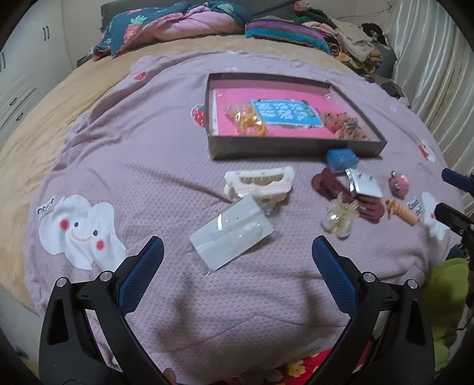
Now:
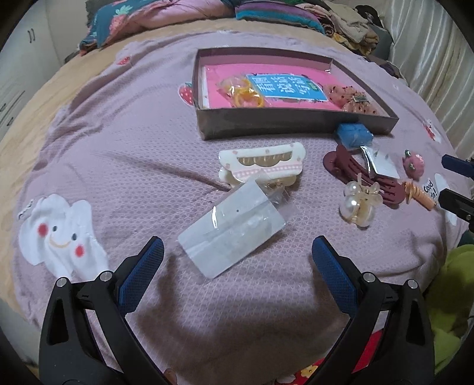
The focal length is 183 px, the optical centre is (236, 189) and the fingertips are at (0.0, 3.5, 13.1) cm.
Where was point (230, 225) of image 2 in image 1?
[231, 228]
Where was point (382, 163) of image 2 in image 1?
[365, 183]
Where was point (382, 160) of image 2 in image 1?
[365, 181]
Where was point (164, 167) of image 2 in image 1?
[180, 181]
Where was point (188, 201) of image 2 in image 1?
[199, 209]
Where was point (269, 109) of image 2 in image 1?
[268, 137]
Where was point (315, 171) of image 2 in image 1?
[303, 189]
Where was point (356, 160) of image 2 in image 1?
[340, 181]
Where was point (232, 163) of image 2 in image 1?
[235, 181]
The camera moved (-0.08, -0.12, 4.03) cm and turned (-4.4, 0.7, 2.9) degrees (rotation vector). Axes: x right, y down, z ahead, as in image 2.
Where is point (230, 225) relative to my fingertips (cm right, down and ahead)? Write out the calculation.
In image 1: (231, 228)
Lens distortion: small
Corrected for the turn = (231, 228) rotated by (4.4, -0.7, -2.9) degrees = (230, 214)
Disparity in y = 214 − 225 = -11 px
Pixels from centre = 214 − 189 = 25 px
Depth = (focal length × move down − pixels from centre × move ahead) ÷ disparity = (183 × (-0.12) − 25 × 4.03) ÷ (-11) = (-21.96 − 100.75) ÷ (-11) = -122.71 ÷ (-11) = 11.2 cm
Right of the camera = (x − centre x) × depth ÷ focal length = (230 − 236) × 11.2 ÷ 183 = -0.4 cm
Down from the camera = (y − centre y) × depth ÷ focal length = (225 − 189) × 11.2 ÷ 183 = 2.2 cm
From the fingertips = (right, down, depth) − fingertips = (-0.4, 2.2, 11.2) − (0.0, 3.5, 13.1) = (-0.4, -1.3, -1.9) cm
Between the fingers? maybe
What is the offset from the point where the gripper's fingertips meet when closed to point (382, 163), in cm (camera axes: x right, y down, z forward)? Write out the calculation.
In image 1: (365, 183)
Lens distortion: too large to triangulate
Depth ≈ 16.9 cm
Right of the camera ≈ 17.8 cm
Down from the camera ≈ -3.2 cm
From the fingertips = (right, down, depth) − fingertips = (17.8, -3.2, 16.9) − (0.0, 3.5, 13.1) = (17.8, -6.7, 3.8) cm
Between the fingers? no
